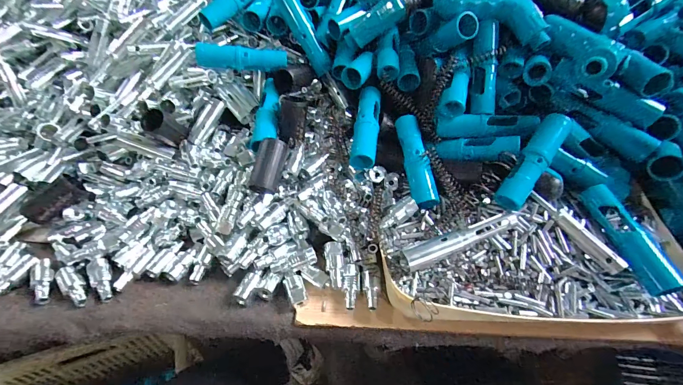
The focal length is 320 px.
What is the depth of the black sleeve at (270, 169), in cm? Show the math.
Endpoints: (275, 138), (261, 193)
True size: about 6.8 cm
Size in the image = sqrt((275 - 261)^2 + (193 - 138)^2) = 57 px
Depth = focal length * true size / size in the image = 320 * 6.8 / 57 = 38.2 cm
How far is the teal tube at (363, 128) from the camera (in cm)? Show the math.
Endpoints: (371, 86), (360, 170)
True size: about 10.9 cm
Size in the image = sqrt((371 - 360)^2 + (170 - 86)^2) = 85 px
Depth = focal length * true size / size in the image = 320 * 10.9 / 85 = 41.0 cm
